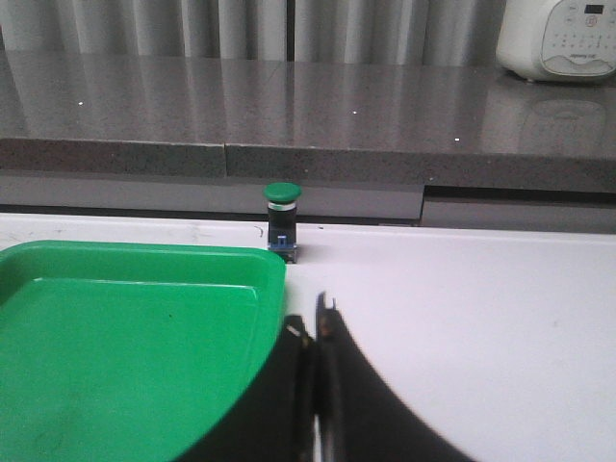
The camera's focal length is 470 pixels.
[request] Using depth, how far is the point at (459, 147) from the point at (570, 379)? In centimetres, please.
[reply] I get 27.0 centimetres.
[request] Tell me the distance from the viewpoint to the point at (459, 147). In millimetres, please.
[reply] Close to 531 millimetres.
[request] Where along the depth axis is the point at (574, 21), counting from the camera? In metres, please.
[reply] Somewhere near 0.792 metres.
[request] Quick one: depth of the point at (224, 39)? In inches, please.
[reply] Estimated at 40.8 inches.
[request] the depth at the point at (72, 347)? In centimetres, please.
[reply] 36.2 centimetres.
